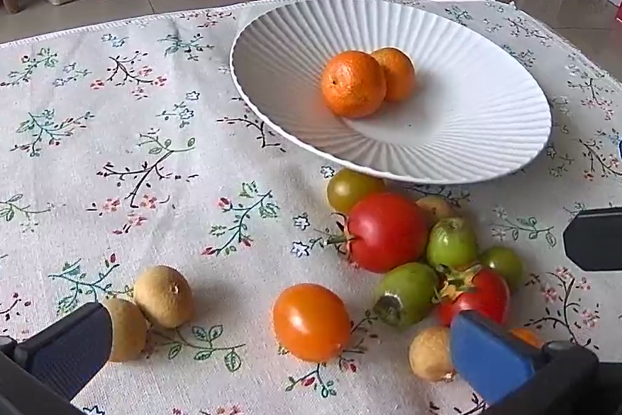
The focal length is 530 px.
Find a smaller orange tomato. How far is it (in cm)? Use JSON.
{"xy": [311, 317], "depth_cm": 20.7}
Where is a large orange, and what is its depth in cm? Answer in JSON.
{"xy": [354, 86], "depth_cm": 31.6}
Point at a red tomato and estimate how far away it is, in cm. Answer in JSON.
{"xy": [386, 228], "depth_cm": 24.5}
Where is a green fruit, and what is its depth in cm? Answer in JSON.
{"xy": [405, 291], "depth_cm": 22.8}
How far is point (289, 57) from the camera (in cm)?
35.5
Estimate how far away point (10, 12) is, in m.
1.08
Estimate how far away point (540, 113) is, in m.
0.31
